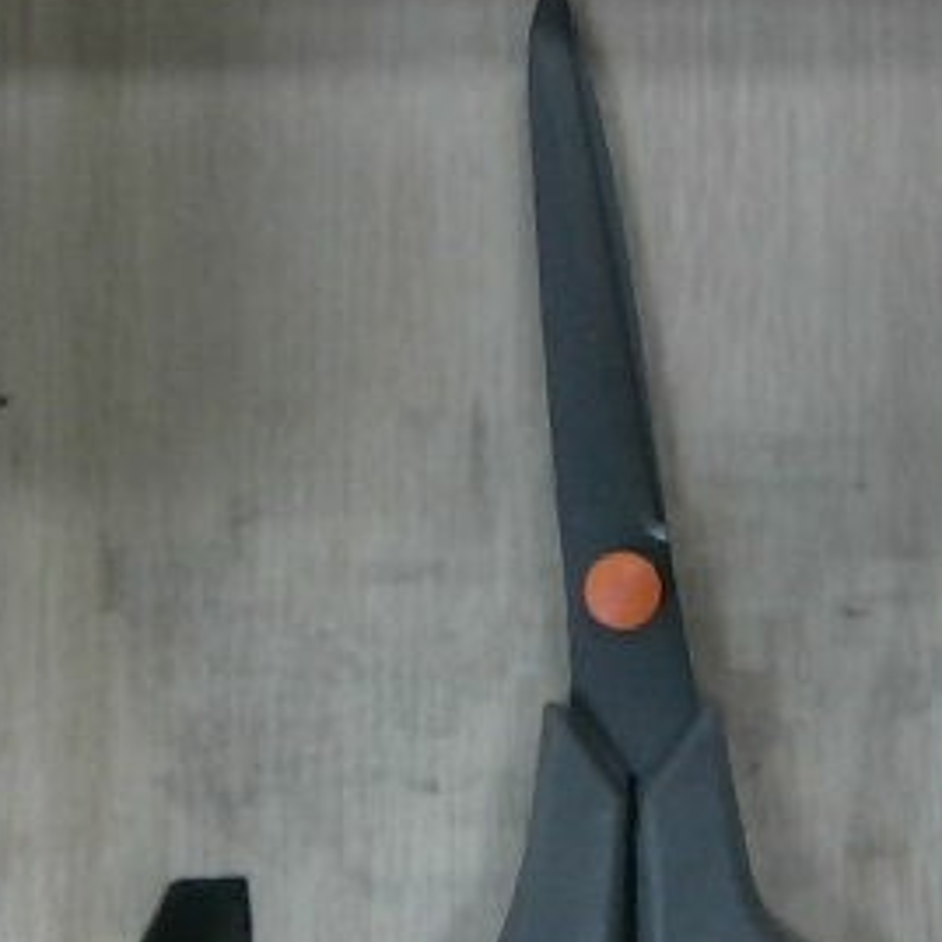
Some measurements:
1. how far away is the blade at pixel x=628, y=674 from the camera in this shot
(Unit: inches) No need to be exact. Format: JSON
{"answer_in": 8}
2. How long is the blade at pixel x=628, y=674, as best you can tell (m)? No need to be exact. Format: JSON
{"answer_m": 0.10}
